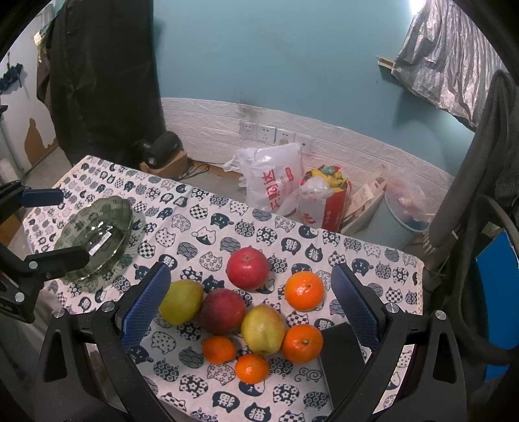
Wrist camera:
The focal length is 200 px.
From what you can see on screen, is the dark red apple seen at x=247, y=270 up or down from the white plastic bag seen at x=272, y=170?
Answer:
Down
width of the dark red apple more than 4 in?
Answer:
Nope
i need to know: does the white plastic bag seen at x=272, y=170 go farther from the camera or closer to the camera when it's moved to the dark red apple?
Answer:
Closer
